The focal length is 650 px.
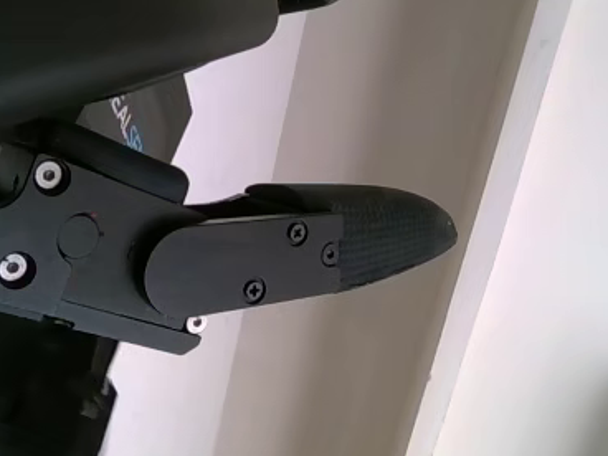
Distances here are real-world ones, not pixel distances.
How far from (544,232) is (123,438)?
367mm

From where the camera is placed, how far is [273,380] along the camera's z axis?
23.60 inches

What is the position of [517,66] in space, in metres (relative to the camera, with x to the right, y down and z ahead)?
(0.152, -0.116, 0.479)

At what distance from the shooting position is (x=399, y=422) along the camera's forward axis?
59.5cm

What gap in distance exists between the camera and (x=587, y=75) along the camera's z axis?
51.7cm

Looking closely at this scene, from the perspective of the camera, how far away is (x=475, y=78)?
505 mm

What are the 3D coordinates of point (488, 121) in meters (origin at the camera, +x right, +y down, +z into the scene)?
(0.138, -0.082, 0.507)

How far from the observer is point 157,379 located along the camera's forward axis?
1.403ft

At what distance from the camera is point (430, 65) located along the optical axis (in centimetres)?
50.7

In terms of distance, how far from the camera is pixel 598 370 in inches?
23.42

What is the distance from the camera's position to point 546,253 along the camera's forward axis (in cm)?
56.3

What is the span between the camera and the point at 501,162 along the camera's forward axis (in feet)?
1.638

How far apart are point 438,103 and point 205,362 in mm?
274

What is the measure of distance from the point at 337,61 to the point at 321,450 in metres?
0.349

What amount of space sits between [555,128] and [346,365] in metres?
0.262

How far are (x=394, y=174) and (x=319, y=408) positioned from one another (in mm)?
224

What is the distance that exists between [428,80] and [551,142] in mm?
110

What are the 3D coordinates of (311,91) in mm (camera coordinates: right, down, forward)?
(5, -111, 526)
